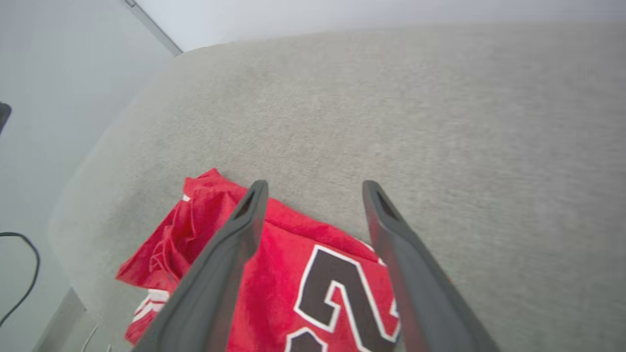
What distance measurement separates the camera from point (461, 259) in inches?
5.98

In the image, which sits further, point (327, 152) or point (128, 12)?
point (128, 12)

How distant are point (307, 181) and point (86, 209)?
0.376 metres

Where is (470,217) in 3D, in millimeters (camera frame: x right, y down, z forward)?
(109, 31, 162)

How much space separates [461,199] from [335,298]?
0.113 meters

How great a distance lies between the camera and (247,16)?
0.604 m

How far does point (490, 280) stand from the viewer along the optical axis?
0.141 metres

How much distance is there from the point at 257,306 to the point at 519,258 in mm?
169

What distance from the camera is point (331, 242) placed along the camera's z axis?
17.5 centimetres

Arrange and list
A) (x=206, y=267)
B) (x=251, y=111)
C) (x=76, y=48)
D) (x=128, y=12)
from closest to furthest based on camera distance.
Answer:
(x=206, y=267) < (x=251, y=111) < (x=76, y=48) < (x=128, y=12)

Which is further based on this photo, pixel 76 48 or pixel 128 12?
pixel 128 12

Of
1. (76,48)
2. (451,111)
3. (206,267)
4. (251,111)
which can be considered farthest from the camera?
(76,48)

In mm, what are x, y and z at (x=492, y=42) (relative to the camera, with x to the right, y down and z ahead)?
(189, -136, 241)

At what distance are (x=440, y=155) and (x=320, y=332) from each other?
157 mm

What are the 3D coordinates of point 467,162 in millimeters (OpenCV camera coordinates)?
(120, -8, 181)

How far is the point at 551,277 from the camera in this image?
0.430 feet

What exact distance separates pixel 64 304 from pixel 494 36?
1.265m

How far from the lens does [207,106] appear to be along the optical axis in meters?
0.362

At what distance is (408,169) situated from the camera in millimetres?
194

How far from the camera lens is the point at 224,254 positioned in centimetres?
7.1

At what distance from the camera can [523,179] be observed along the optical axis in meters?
0.162

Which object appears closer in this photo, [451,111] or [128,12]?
[451,111]

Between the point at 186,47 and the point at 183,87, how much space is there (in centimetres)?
53.9
